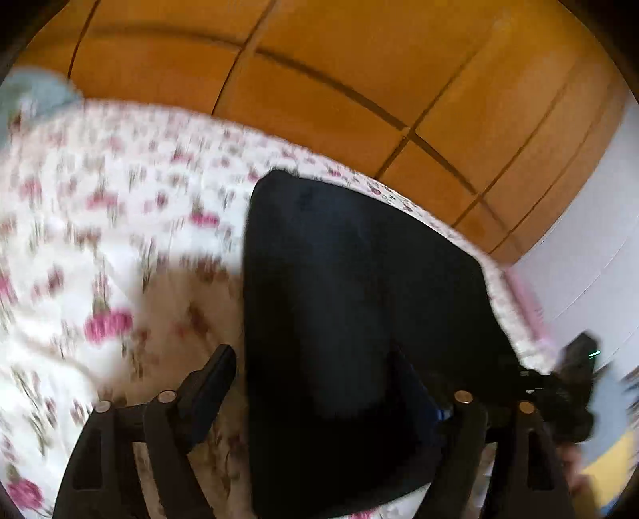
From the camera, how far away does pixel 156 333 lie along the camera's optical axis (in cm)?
10.8

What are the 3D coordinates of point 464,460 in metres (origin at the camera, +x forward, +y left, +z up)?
(0.040, -0.038, -0.046)

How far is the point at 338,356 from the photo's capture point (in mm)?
133

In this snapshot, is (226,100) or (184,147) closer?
(184,147)

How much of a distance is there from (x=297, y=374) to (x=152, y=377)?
0.247 feet

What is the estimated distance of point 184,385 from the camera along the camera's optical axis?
0.242ft

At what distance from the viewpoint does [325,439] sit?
10.5 centimetres

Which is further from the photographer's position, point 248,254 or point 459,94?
point 459,94

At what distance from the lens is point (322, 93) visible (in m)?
0.372

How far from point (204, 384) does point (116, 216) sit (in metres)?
0.147

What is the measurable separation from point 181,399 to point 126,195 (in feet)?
0.576

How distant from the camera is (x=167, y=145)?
0.724 ft

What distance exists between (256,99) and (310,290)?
41.1 centimetres

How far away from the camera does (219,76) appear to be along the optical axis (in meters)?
0.303

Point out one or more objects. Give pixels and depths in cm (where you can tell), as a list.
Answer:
- white wall [591, 248]
- wooden panelled wardrobe [360, 72]: 34.2 cm
- black pants [352, 311]
- floral bedspread [99, 248]

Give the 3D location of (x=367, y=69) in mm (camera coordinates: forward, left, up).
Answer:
(337, -103, 399)

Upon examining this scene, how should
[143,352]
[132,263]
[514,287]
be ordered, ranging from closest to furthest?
1. [143,352]
2. [132,263]
3. [514,287]

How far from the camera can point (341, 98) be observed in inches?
15.12
